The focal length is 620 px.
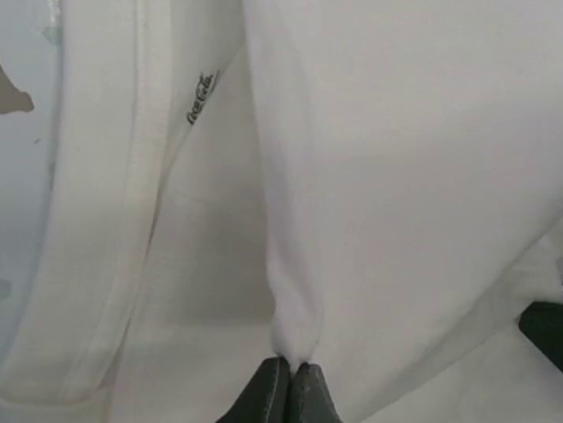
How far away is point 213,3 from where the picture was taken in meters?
0.192

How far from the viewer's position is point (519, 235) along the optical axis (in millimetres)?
210

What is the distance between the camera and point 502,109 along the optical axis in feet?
0.682

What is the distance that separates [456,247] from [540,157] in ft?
0.148

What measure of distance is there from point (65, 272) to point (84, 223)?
0.62 inches

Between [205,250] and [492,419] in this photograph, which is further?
[492,419]

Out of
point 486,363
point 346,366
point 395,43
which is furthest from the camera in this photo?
point 486,363

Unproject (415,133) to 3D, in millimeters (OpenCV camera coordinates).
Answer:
(43, -25, 199)

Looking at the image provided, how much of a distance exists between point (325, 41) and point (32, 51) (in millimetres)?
83

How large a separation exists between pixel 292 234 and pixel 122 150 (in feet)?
0.201

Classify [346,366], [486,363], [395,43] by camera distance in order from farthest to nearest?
[486,363], [395,43], [346,366]

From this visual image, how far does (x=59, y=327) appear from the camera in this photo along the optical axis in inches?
7.43

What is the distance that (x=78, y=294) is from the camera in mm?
189

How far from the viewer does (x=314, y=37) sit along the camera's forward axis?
19.1cm

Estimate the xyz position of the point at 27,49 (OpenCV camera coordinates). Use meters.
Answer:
(-0.069, -0.044, 0.178)

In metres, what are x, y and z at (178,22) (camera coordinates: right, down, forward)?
(-0.030, -0.055, 0.190)

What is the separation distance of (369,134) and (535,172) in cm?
6.4

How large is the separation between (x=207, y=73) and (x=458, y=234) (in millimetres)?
96

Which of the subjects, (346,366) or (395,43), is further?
(395,43)

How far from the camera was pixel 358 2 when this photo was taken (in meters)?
0.196

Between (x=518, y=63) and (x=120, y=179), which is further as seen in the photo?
(x=518, y=63)

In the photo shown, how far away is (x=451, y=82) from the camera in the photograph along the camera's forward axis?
0.204 metres

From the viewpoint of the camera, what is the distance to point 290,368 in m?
0.137
